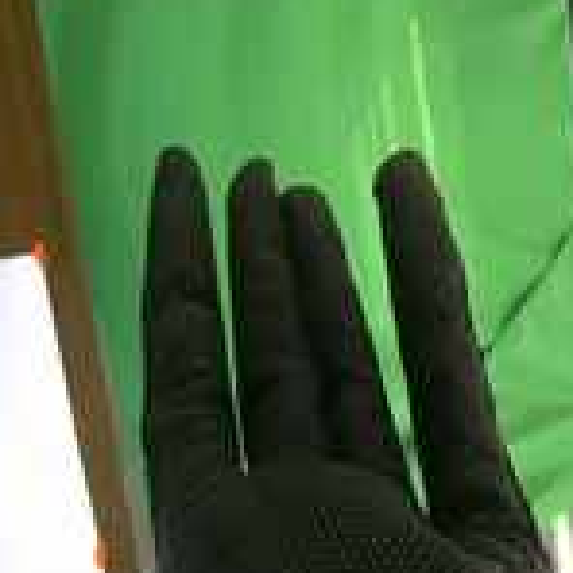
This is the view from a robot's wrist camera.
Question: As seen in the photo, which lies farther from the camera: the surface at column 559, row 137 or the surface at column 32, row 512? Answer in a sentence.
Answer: For the surface at column 559, row 137 versus the surface at column 32, row 512, the deeper object is the surface at column 559, row 137.

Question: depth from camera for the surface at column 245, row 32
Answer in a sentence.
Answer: The range from the camera to the surface at column 245, row 32 is 4.2 feet.

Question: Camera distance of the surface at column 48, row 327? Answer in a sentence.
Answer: Seen from the camera, the surface at column 48, row 327 lies at a depth of 1.3 feet.

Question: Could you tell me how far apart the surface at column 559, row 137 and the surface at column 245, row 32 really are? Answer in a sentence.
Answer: The actual distance between the surface at column 559, row 137 and the surface at column 245, row 32 is close to 3.3 feet.

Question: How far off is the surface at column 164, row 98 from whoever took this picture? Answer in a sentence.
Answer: The scene depth at the surface at column 164, row 98 is 4.3 feet.

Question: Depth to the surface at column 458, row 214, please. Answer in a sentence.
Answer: From where the picture was taken, the surface at column 458, row 214 is about 4.3 feet away.

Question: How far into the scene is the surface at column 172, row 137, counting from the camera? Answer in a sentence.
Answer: In this image, the depth of the surface at column 172, row 137 is roughly 4.3 feet.

